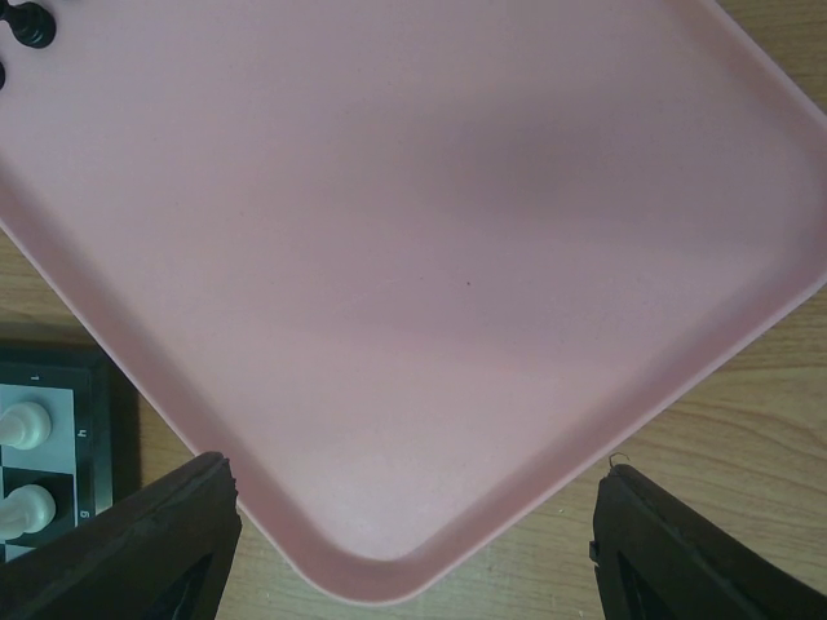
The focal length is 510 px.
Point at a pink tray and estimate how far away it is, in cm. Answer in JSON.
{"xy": [406, 252], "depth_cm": 17.7}
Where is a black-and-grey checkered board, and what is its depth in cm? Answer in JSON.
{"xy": [47, 465], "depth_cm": 19.1}
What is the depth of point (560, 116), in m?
0.164
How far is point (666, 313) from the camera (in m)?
0.164
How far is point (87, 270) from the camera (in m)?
0.195
